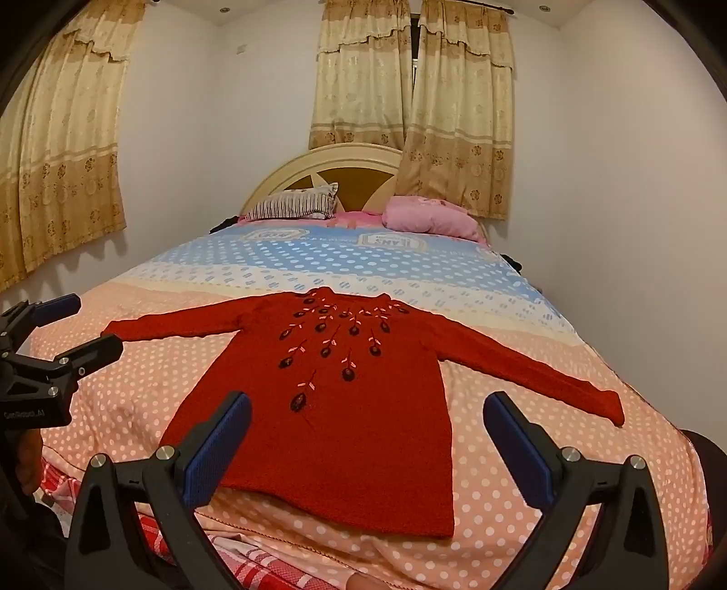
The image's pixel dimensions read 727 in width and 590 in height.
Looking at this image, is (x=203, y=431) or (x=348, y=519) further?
(x=348, y=519)

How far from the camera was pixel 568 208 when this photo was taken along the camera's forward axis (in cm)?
154.5

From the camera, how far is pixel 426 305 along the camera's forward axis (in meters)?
0.65

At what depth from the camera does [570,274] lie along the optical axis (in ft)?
5.23

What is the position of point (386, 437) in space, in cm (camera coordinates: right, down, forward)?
(2.3, 14.4, 29.9)

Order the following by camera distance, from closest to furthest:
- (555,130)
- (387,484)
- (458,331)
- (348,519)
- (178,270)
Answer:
1. (348,519)
2. (387,484)
3. (458,331)
4. (178,270)
5. (555,130)

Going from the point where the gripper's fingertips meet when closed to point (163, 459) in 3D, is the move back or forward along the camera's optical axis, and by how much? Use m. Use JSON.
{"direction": "back", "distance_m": 0.070}

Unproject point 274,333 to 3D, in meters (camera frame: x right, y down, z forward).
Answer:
(-0.163, 0.037, 0.477)

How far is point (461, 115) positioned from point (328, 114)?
37.56 inches

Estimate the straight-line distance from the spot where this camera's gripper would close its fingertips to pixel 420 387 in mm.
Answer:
270

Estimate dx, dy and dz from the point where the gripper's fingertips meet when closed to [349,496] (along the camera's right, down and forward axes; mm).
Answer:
(-18, 144, 101)

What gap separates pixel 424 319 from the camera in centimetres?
57.2

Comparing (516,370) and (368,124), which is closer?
(516,370)

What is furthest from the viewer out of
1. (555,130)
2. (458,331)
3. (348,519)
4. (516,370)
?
(555,130)

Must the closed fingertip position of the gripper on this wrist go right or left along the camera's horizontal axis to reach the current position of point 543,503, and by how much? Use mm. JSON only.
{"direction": "right", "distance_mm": 50}

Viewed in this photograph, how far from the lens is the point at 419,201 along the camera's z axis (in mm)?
1682

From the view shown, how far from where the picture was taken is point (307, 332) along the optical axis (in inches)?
19.24

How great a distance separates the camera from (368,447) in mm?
287

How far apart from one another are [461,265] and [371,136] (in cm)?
134.9

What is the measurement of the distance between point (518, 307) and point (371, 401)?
0.54 m

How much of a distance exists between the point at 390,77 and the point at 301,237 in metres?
1.43

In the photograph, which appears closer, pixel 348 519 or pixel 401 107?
pixel 348 519

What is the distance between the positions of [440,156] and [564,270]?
1220 millimetres

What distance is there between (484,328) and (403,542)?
1.523 feet

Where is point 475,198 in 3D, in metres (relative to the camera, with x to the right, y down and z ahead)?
(0.769, -0.802, 1.730)

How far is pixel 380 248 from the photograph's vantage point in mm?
1118

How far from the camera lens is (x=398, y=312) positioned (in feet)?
1.97
